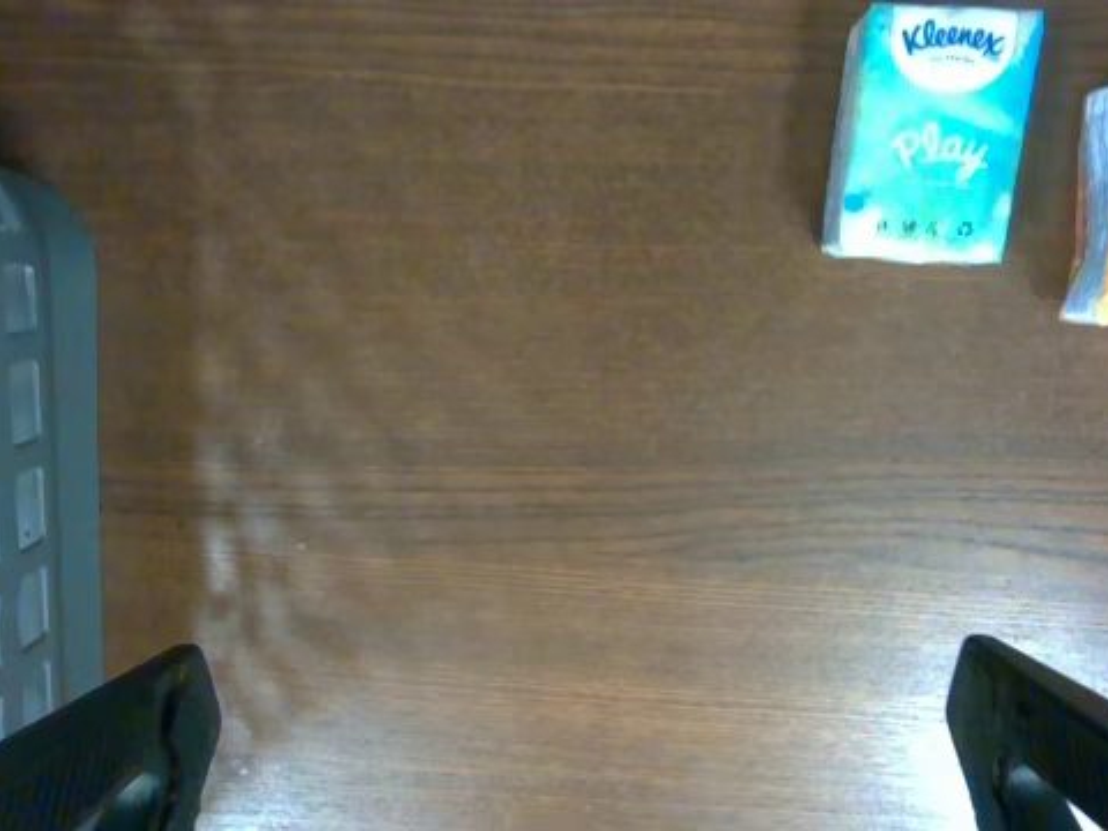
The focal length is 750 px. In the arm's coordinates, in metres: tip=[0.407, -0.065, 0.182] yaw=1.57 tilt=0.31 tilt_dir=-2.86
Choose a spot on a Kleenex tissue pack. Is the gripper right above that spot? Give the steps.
Kleenex tissue pack: pixel (942, 58)
Spot straight below the gripper: (630, 427)
Offset right in the picture ≈ 0.093 m
Offset up in the picture ≈ 0.122 m
Picture right, in the arm's axes = (cos(yaw), sin(yaw)) = (cos(1.57), sin(1.57)) = (0.001, 1.000)
Picture up, in the arm's axes = (-sin(yaw), cos(yaw)) = (-1.000, 0.001)
Move = offset right × picture right + offset up × picture up = 0.093 × (0.001, 1.000) + 0.122 × (-1.000, 0.001) = (-0.122, 0.093) m
Goal = tip + move = (0.407, -0.065) + (-0.122, 0.093) = (0.285, 0.028) m
Distance to move = √((-0.122)² + 0.093²) = 0.153 m
Lined up (within 0.02 m)? 0.153 ≥ 0.02, so no
